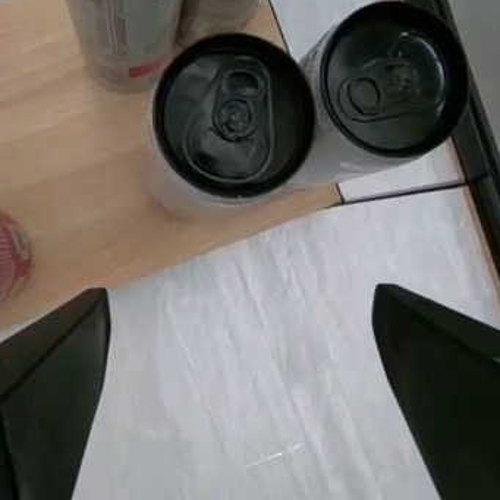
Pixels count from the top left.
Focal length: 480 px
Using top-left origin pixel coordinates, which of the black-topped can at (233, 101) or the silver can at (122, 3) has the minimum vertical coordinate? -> The silver can
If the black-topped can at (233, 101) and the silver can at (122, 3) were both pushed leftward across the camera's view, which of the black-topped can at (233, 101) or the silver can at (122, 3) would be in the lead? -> The silver can
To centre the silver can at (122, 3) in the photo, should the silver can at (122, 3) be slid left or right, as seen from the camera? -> Right
